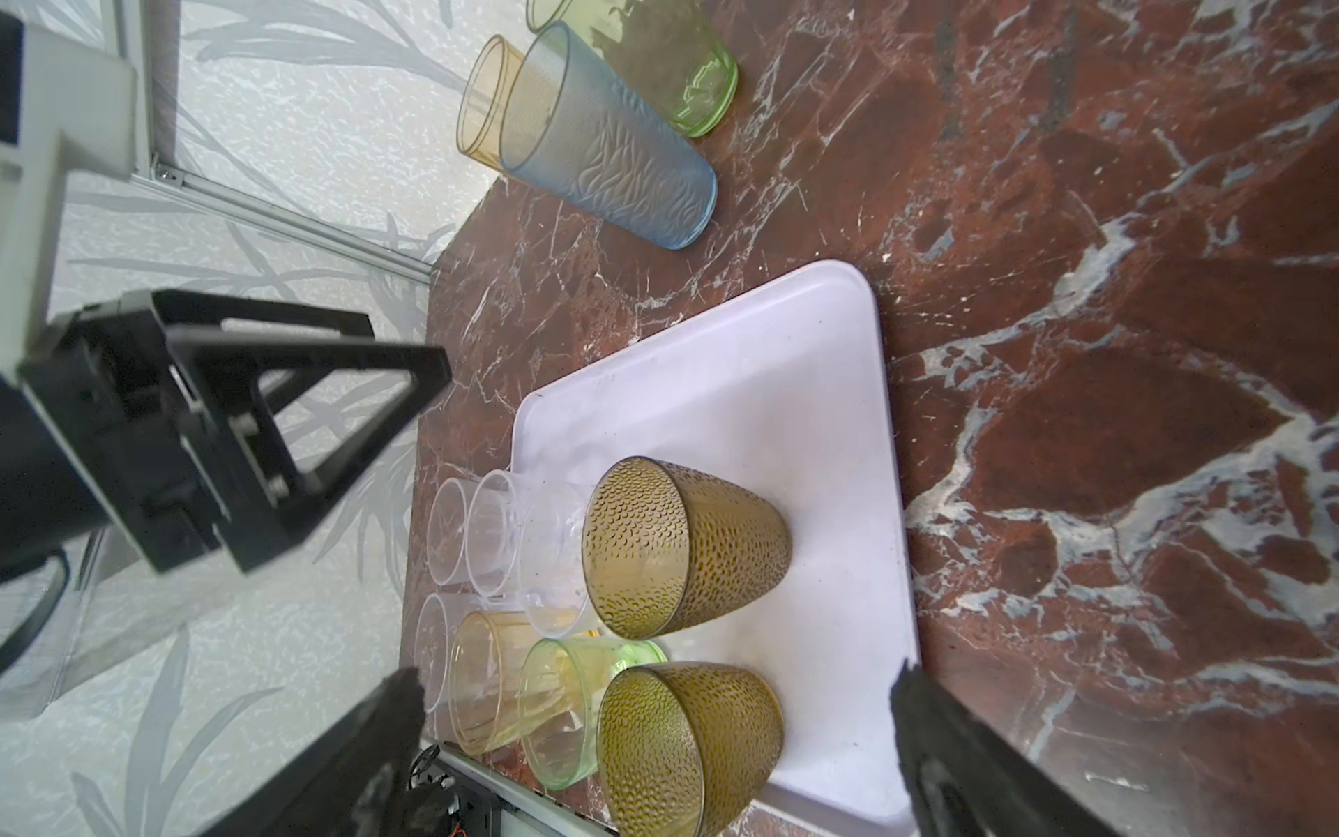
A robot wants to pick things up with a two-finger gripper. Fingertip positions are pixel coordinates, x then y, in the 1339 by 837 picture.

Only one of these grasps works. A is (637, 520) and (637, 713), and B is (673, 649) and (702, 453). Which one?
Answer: B

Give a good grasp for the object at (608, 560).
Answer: [[675, 451], [677, 647]]

